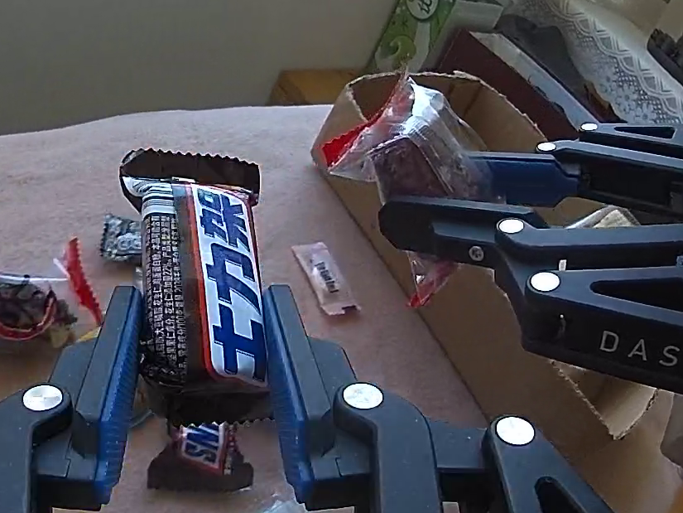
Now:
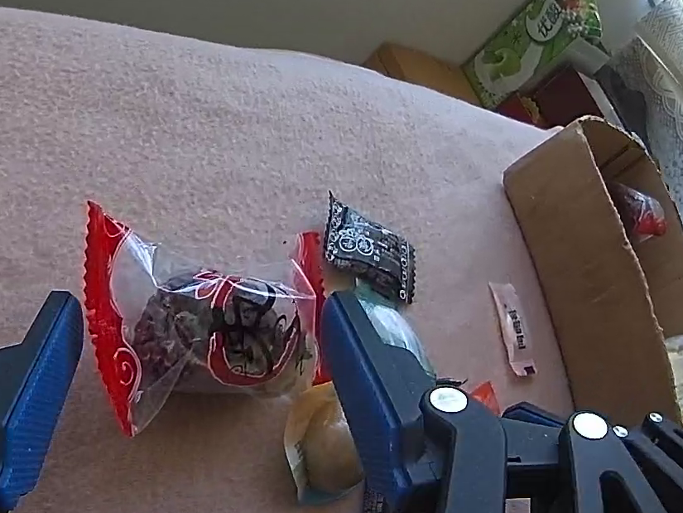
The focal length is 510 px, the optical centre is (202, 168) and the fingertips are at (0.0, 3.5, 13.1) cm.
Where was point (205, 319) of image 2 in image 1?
out of view
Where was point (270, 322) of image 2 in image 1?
[27, 295]
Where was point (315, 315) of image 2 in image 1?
[82, 293]
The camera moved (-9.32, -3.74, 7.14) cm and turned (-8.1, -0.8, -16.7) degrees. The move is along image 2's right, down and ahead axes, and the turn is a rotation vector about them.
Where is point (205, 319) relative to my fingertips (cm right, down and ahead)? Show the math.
In image 1: out of view, so can't triangulate
Depth by eye ≈ 11.7 cm
Right of the camera = (x - centre x) × depth / focal length = (205 - 202) × 11.7 / 510 = 0.1 cm
Down from the camera = (y - centre y) × depth / focal length = (319 - 168) × 11.7 / 510 = 3.5 cm
From the fingertips = (right, down, depth) - fingertips = (0.1, 3.5, 11.7) - (0.0, 3.5, 13.1) = (0.1, 0.0, -1.4) cm
Between the fingers? yes
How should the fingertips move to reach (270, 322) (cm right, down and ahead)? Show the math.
In image 1: (27, 295)
Lens distortion: too large to triangulate
Depth by eye ≈ 12.6 cm
Right of the camera ≈ 1.7 cm
Down from the camera ≈ 4.0 cm
From the fingertips = (right, down, depth) - fingertips = (1.7, 4.0, 12.6) - (0.0, 3.5, 13.1) = (1.7, 0.5, -0.5) cm
Between the fingers? yes
